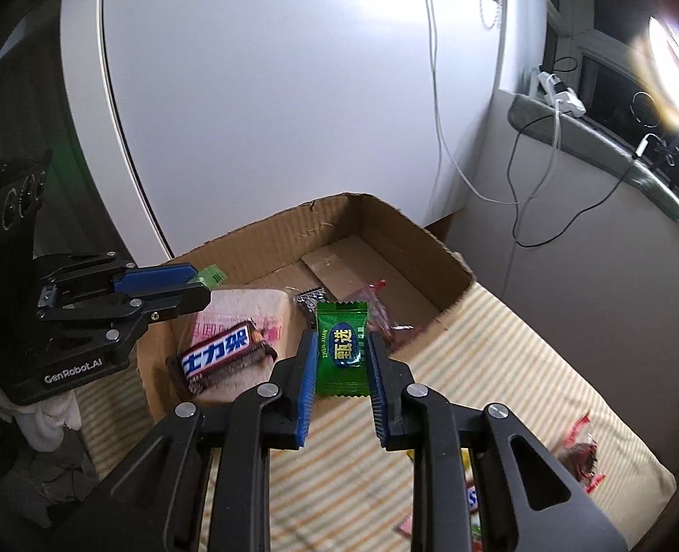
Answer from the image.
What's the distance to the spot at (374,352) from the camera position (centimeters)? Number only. 10.2
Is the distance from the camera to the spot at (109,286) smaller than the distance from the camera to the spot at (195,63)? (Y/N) Y
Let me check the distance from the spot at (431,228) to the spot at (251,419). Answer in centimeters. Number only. 68.9
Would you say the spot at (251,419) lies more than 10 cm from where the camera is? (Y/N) N
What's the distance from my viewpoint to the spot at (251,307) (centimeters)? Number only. 21.2
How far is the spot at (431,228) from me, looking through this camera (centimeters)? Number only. 67.7
